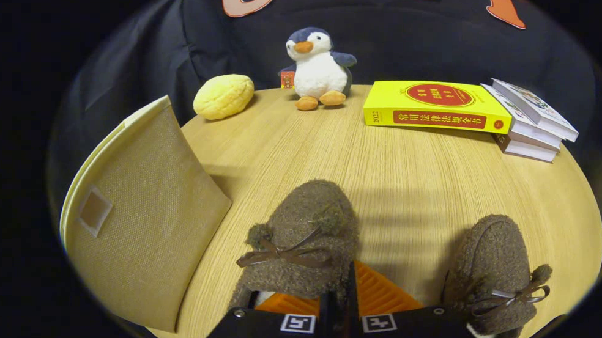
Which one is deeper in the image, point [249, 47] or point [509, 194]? Point [249, 47].
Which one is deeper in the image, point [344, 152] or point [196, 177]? Point [344, 152].
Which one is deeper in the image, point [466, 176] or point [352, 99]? Point [352, 99].
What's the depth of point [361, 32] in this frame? 44.2 cm.
